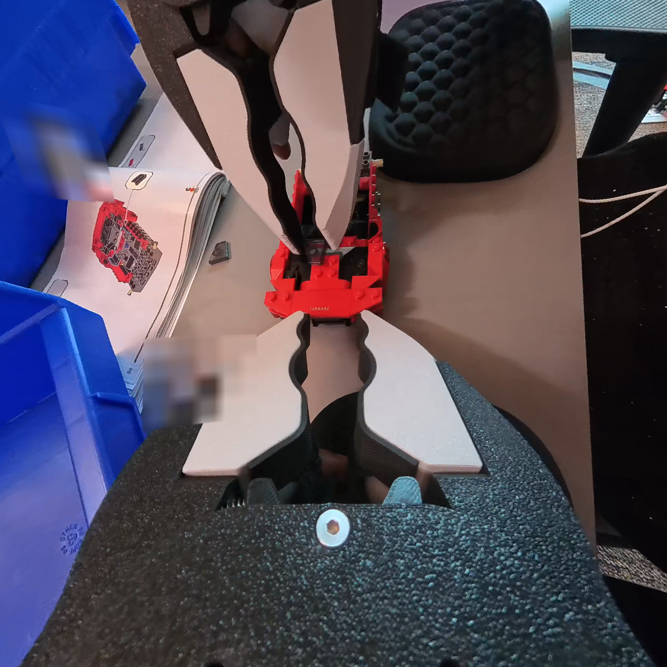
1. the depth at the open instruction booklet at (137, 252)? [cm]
21.9cm
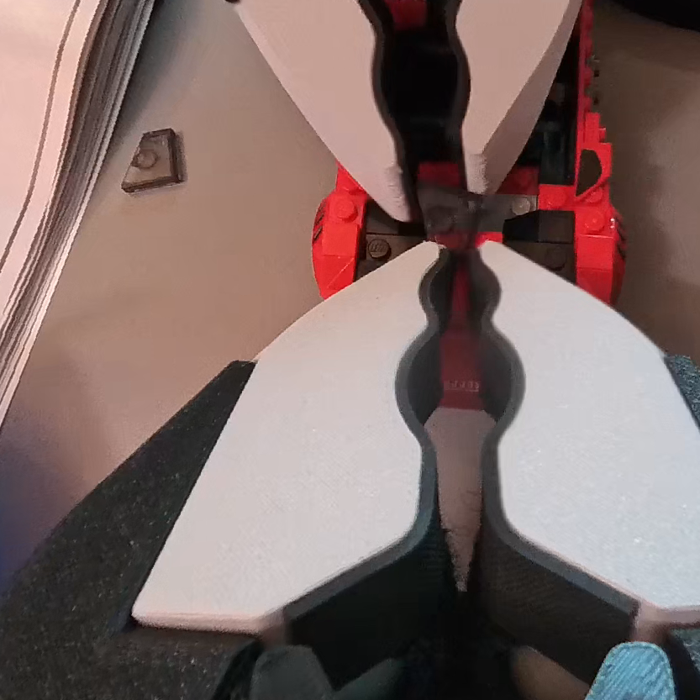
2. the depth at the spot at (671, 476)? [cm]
7.4cm
